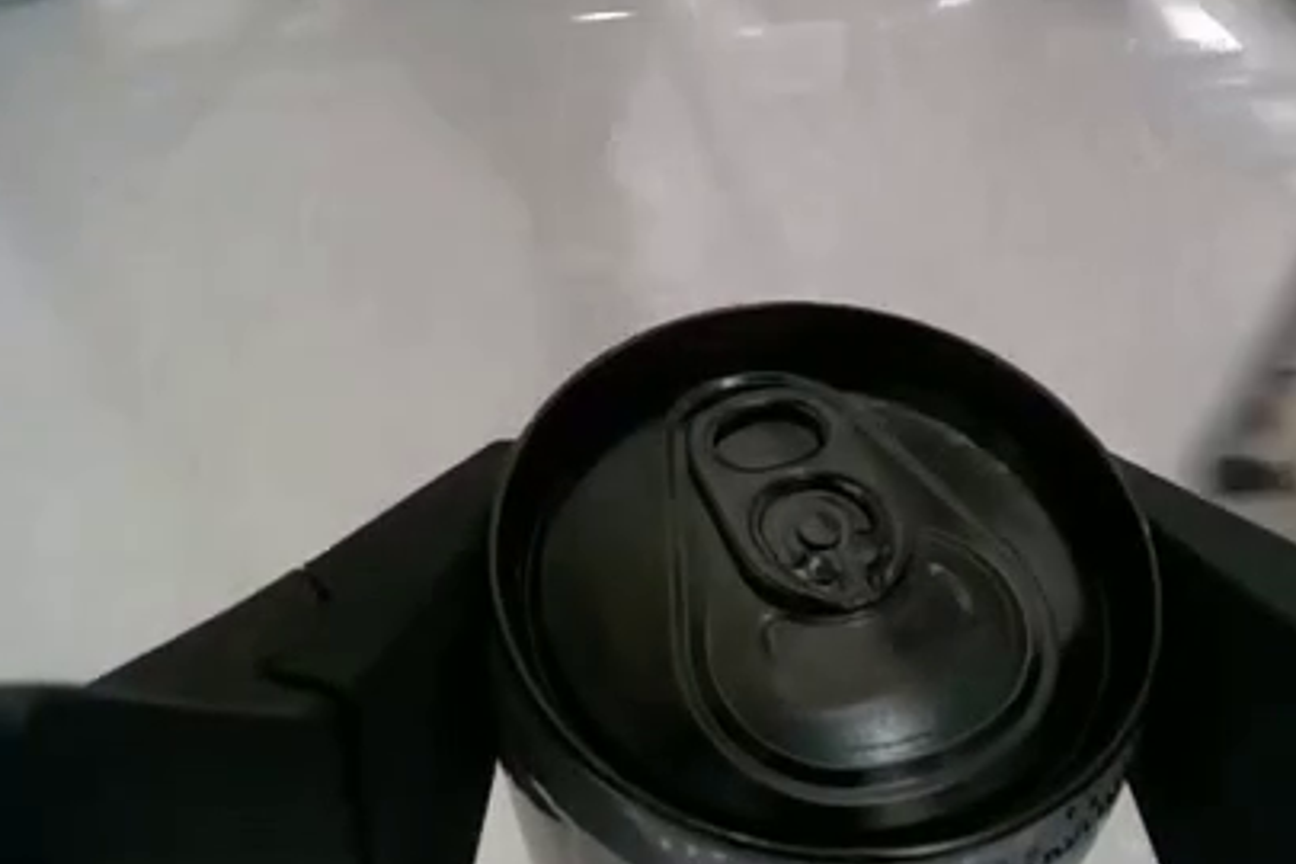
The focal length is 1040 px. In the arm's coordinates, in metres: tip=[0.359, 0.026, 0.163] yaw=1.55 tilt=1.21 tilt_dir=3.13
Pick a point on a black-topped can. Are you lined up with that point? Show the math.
Black-topped can: at (827, 577)
Spot straight below the gripper: (803, 491)
Error right in the image ~ -0.001 m
Error up in the image ~ -0.020 m
Image right, in the arm's axes = (cos(yaw), sin(yaw)) = (cos(1.55), sin(1.55)) = (0.021, 1.000)
Image up, in the arm's axes = (-sin(yaw), cos(yaw)) = (-1.000, 0.021)
Move = error right * image right + error up * image up = -0.001 * (0.021, 1.000) + (-0.020) * (-1.000, 0.021) = (0.020, -0.001) m
New position = tip + move = (0.359, 0.026) + (0.020, -0.001) = (0.379, 0.025) m
Length of the move = sqrt(0.020**2 + (-0.001)**2) = 0.02002 m
Lined up (within 0.02 m)? 0.02002 >= 0.02, so no
